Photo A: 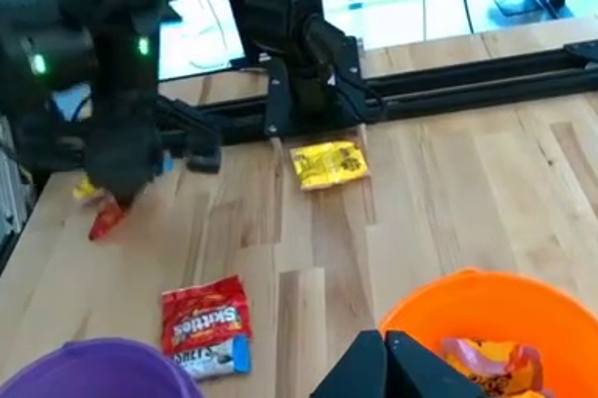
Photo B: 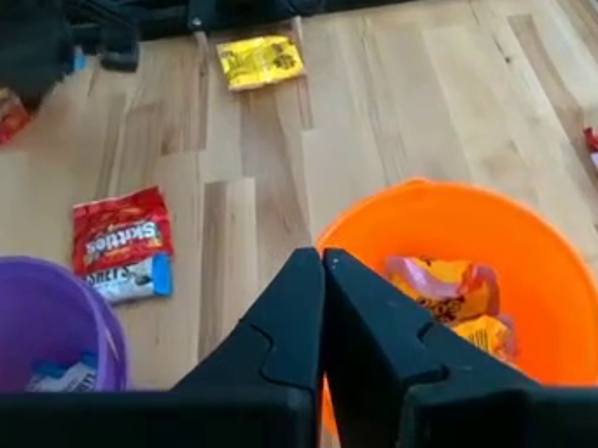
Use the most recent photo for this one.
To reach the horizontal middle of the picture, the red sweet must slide right.
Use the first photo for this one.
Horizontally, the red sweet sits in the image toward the left.
